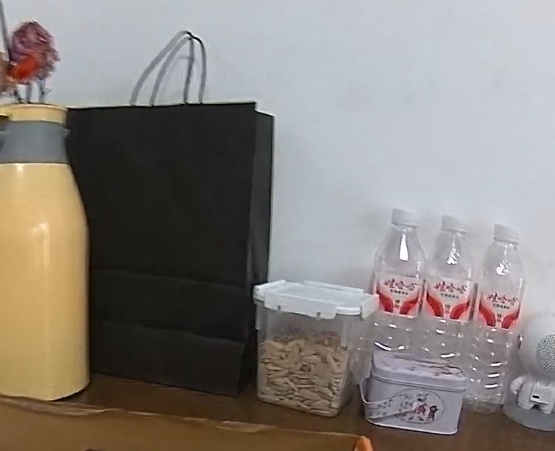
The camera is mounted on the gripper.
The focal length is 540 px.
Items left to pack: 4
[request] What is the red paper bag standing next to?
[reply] The paper bag is actually black, and it stands next to a yellow jug.
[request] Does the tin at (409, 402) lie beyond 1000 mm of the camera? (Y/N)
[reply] N
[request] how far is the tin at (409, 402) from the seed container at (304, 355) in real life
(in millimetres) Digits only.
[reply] 122
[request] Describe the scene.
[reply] Several items are lined up on a brown surface against a pale wall. From left to right there is a yellow jug with a grey band, a black paper bag, a clear lidded container of seeds or nuts, a small decorated tin in front of three clear plastic bottles, and part of a white figure-like object. Some reddish flowers show at the upper left, and the edge of a cardboard-coloured box is in the foreground.
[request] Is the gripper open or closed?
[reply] The gripper can't be clearly seen in this photo, so I can't tell whether it is open or closed.
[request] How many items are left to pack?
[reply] There are 4 items left to pack.
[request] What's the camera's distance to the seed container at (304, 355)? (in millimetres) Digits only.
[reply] 550
